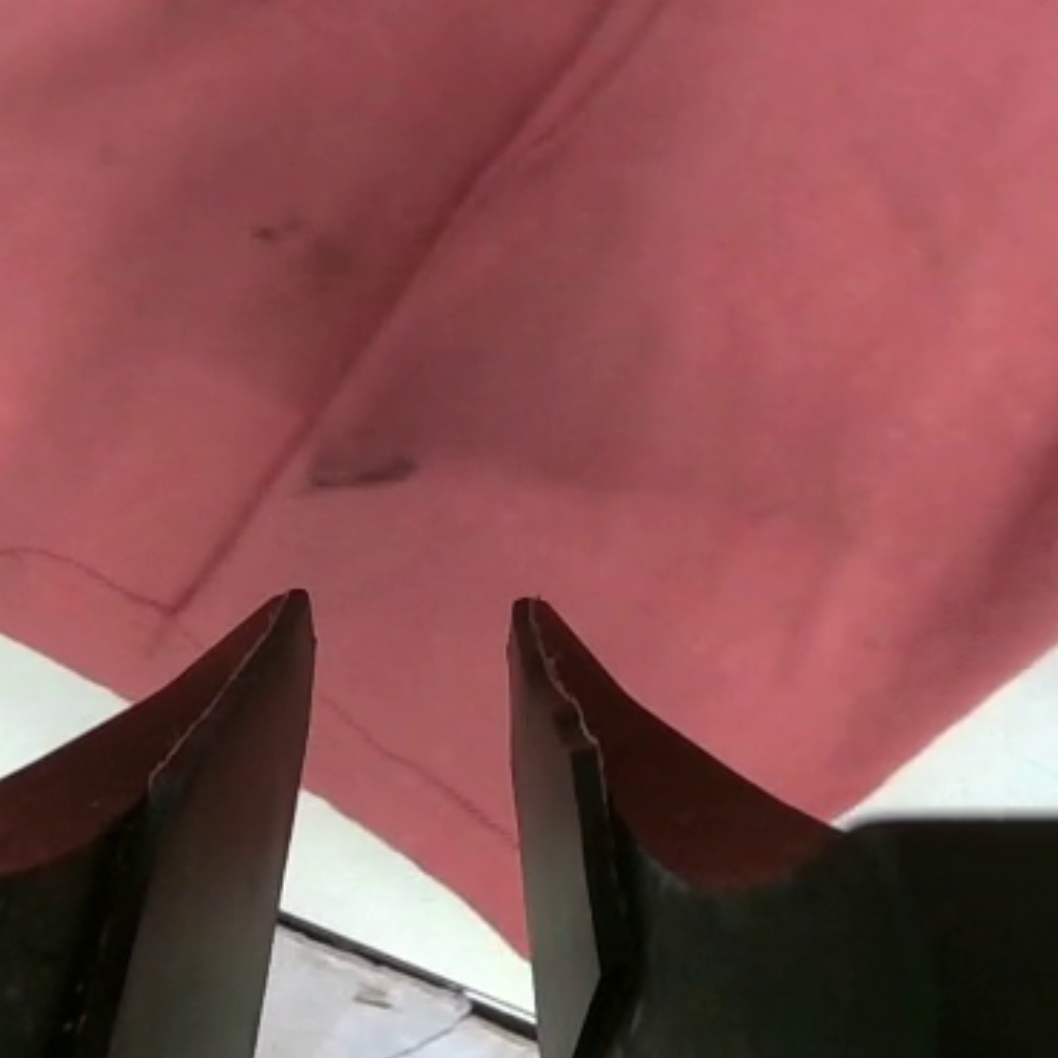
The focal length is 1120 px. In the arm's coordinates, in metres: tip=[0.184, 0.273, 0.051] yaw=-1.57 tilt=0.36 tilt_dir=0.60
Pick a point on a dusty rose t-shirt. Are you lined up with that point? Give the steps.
Dusty rose t-shirt: at (782, 235)
Spot straight below the gripper: (465, 477)
Gap right in the image ≈ 0.042 m
Gap up in the image ≈ 0.044 m
Image right, in the arm's axes = (cos(yaw), sin(yaw)) = (cos(-1.57), sin(-1.57)) = (0.001, -1.000)
Image up, in the arm's axes = (-sin(yaw), cos(yaw)) = (1.000, 0.001)
Move = gap right × image right + gap up × image up = 0.042 × (0.001, -1.000) + 0.044 × (1.000, 0.001) = (0.044, -0.042) m
New position = tip + move = (0.184, 0.273) + (0.044, -0.042) = (0.228, 0.231) m
Distance to move = √(0.044² + (-0.042)²) = 0.061 m
Lined up (within 0.02 m)? 0.061 ≥ 0.02, so no
